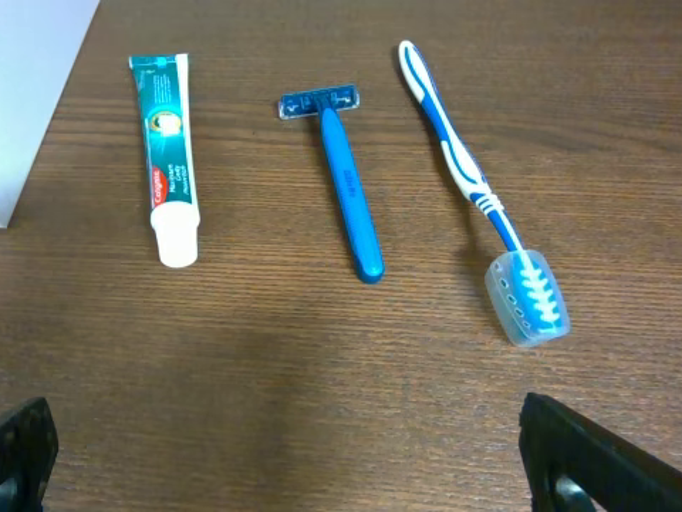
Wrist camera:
[request] With the gripper at the image centre, which of its sides is less likely to bump the toothpaste, right or left?
[reply] right
[request] Sharing only one half of the picture, left or right, which half would mostly leave out the toothpaste?
[reply] right
